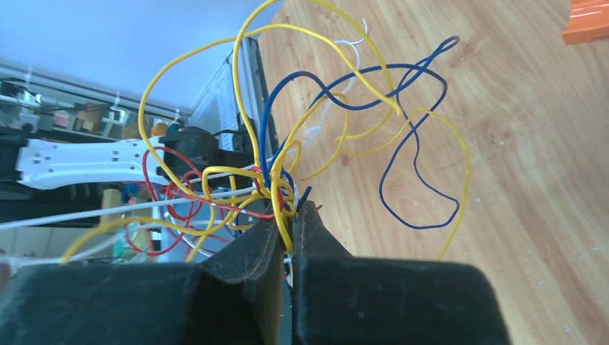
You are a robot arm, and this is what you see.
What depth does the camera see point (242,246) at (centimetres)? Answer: About 8.8 centimeters.
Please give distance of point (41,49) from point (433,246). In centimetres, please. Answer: About 75.7 centimeters.
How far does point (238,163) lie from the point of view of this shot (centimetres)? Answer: About 50.6 centimeters.
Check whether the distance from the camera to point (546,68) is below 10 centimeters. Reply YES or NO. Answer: NO.
